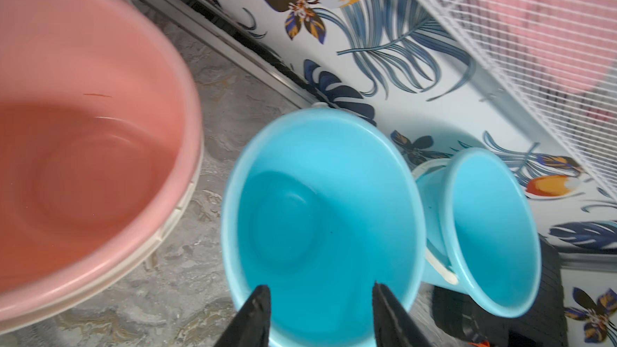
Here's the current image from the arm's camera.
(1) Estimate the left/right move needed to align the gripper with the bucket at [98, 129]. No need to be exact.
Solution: left: 28 centimeters
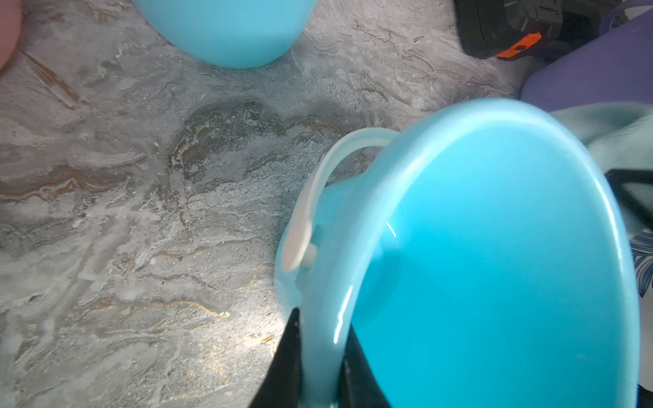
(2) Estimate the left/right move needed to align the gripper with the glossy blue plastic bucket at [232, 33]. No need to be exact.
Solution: left: 7 centimeters
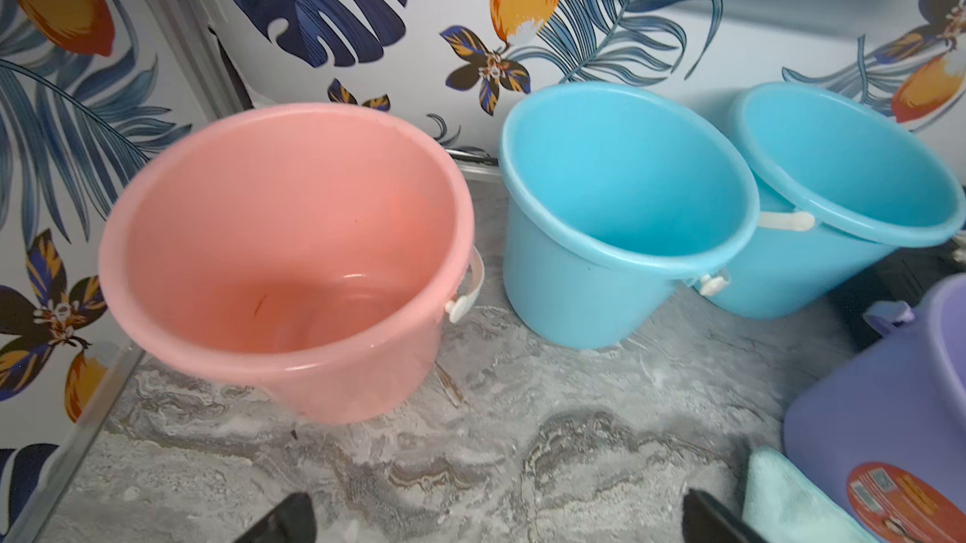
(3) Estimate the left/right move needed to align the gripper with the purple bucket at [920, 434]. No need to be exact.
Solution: right: 27 centimeters
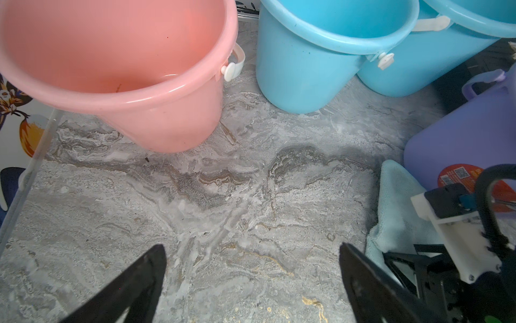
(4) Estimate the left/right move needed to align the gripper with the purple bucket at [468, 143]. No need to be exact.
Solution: right: 28 centimeters
